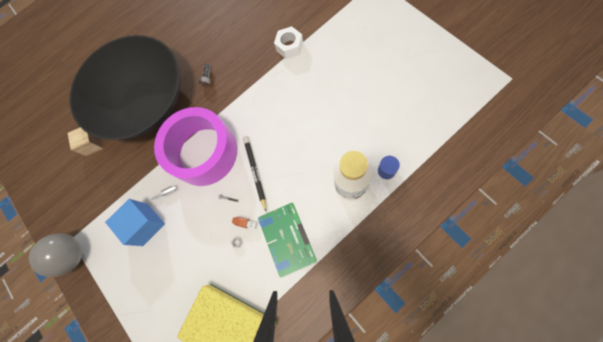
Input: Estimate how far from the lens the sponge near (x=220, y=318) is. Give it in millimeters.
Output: 381 millimeters from the camera.
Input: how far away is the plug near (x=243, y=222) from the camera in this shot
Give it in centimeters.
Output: It's 42.4 centimeters away.
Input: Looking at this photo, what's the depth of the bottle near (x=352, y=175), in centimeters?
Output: Estimated at 33.4 centimeters.
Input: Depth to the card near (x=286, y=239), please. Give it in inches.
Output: Maybe 16.6 inches.
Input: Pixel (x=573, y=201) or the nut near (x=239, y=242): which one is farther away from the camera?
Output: It's pixel (x=573, y=201).
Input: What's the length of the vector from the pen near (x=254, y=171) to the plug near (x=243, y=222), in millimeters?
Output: I get 73 millimeters.
